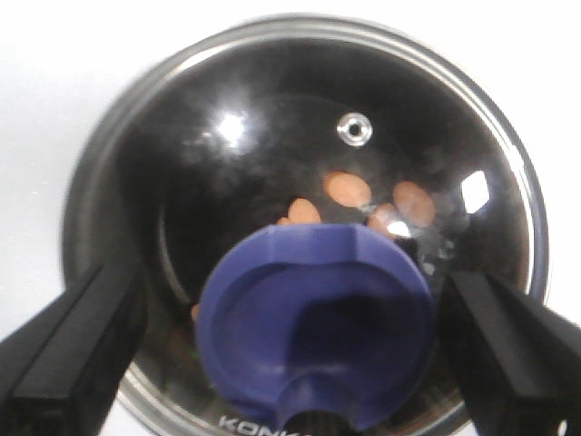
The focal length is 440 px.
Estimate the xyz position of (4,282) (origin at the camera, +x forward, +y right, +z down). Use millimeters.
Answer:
(252, -161, 47)

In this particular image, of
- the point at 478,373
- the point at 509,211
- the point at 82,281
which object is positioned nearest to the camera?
the point at 478,373

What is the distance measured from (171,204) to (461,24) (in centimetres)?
18.0

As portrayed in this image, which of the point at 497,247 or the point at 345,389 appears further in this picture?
the point at 497,247

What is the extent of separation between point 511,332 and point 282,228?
0.172ft

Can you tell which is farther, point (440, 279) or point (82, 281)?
point (440, 279)

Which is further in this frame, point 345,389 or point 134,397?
point 134,397

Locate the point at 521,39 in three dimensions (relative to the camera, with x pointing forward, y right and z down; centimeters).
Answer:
(23.9, 12.2, -8.4)

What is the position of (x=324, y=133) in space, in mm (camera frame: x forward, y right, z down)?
(233, 17, -34)

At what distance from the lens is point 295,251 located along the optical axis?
0.349 feet

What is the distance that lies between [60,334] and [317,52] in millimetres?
117

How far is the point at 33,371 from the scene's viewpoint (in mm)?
75

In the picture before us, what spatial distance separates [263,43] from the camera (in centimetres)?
15.1

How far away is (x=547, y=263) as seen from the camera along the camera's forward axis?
15.9cm

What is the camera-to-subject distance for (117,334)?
92 mm

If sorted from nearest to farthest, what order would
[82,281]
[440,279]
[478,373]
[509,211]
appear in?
[478,373] < [82,281] < [509,211] < [440,279]

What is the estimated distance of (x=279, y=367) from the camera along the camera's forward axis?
113 millimetres

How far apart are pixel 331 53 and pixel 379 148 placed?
86mm

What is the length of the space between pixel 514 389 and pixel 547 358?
0.034ft

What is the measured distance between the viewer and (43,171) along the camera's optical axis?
9.63 inches

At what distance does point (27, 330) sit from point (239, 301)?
0.045m

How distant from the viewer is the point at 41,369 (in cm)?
7.6

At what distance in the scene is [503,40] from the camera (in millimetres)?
238
